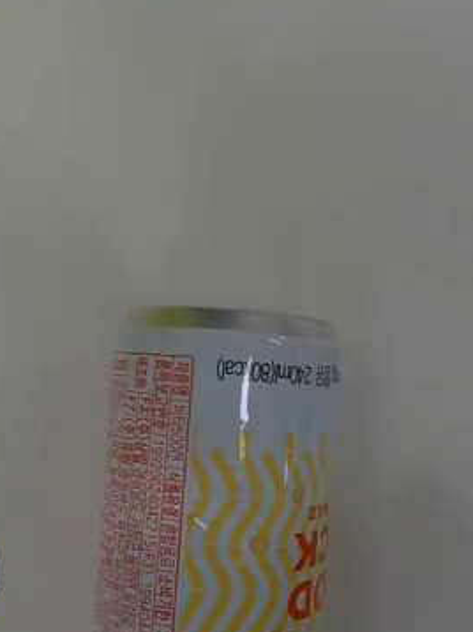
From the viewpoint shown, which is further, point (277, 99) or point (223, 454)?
point (277, 99)

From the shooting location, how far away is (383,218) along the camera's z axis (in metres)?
0.186

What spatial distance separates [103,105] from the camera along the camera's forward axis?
19.9cm

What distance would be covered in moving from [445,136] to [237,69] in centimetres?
6.0

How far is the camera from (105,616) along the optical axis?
0.145 meters

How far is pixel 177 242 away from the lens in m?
0.192

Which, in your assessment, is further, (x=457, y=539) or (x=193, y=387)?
(x=457, y=539)

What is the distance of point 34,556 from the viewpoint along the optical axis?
186mm

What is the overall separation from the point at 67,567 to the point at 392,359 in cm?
10.3

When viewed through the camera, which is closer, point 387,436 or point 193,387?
point 193,387

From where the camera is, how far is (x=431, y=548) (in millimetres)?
175

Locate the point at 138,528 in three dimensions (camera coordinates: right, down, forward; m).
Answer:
(-0.020, 0.043, 0.140)

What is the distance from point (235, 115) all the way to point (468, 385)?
9.7 cm

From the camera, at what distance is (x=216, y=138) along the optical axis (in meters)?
0.194

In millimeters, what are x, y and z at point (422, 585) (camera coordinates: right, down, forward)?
(48, 70, 175)

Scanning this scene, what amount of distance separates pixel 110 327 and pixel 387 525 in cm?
9.1

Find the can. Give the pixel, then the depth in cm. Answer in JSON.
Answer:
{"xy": [216, 613], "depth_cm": 13.5}

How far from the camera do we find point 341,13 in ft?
0.636
